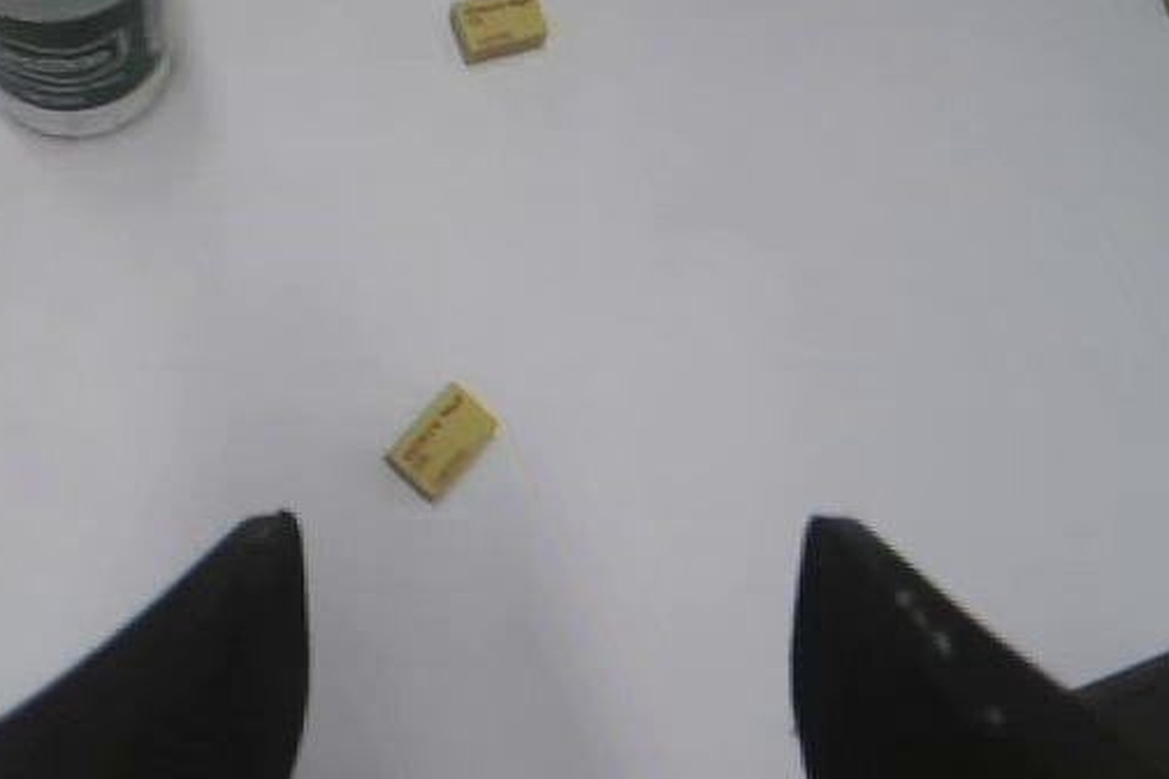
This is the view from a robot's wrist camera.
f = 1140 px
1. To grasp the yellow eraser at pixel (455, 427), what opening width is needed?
20 millimeters.
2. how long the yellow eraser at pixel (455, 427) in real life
30 millimeters.
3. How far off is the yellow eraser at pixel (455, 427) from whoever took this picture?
325 millimeters.
